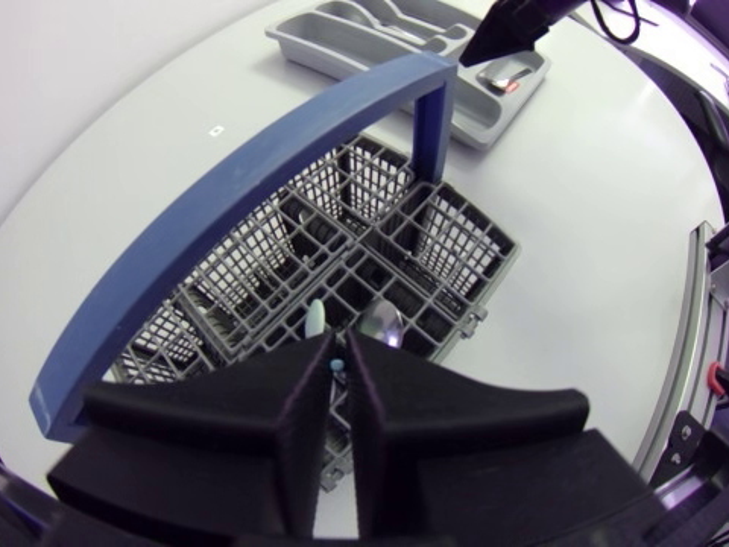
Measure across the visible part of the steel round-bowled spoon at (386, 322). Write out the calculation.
Real size ≈ 1.9 cm
Edges: (364, 312), (401, 329)
Apparent size = √((401 − 364)² + (329 − 312)²) = 41 px
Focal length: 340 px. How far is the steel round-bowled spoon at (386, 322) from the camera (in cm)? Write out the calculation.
Distance = focal length × real size ÷ apparent size = 340 × 1.9 ÷ 41 = 15.8 cm
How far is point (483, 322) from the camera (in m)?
0.28
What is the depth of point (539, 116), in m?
0.40
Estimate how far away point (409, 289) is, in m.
0.17
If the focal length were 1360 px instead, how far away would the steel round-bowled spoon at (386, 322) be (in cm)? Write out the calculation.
Distance = focal length × real size ÷ apparent size = 1360 × 1.9 ÷ 41 = 63.0 cm
